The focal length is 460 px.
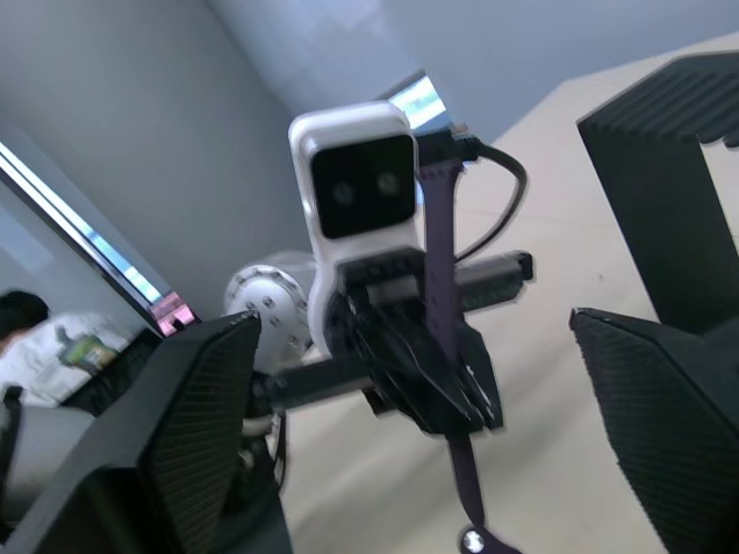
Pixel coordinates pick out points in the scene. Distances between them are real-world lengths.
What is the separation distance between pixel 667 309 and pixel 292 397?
20.8 centimetres

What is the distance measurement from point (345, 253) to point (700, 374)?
5.51 inches

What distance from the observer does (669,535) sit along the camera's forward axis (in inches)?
2.83

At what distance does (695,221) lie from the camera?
22.2 centimetres

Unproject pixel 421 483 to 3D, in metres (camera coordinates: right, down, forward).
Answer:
(0.036, 0.144, 0.318)

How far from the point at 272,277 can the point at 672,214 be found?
0.208m

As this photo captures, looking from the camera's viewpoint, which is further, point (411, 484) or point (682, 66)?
point (411, 484)

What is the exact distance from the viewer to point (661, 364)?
2.85 inches

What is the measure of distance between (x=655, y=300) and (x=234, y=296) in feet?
0.769

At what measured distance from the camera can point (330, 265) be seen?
19.4cm

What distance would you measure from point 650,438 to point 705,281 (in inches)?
8.24

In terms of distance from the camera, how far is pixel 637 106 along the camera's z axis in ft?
0.571

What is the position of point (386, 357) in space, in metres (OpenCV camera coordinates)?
(0.006, 0.027, 0.153)

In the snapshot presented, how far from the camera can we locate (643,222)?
0.725 ft

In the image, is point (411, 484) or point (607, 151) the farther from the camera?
point (411, 484)

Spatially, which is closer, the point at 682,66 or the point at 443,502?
the point at 682,66

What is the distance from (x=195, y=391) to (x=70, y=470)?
18 millimetres

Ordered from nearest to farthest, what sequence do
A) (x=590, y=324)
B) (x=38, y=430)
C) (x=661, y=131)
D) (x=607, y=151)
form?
(x=590, y=324) < (x=661, y=131) < (x=607, y=151) < (x=38, y=430)

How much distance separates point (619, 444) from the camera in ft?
0.285

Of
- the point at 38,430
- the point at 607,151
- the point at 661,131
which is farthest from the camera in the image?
the point at 38,430

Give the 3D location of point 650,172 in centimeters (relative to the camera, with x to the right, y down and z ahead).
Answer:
(12.7, -4.7, 20.6)

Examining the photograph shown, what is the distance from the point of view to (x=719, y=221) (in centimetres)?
22.5

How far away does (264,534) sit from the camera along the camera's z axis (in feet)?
1.131
